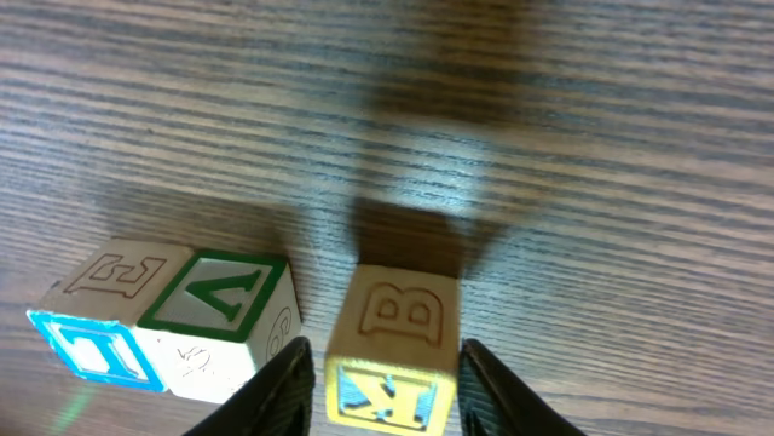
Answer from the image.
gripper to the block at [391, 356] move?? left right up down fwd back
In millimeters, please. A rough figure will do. right 2mm, then up 10mm, then back 9mm
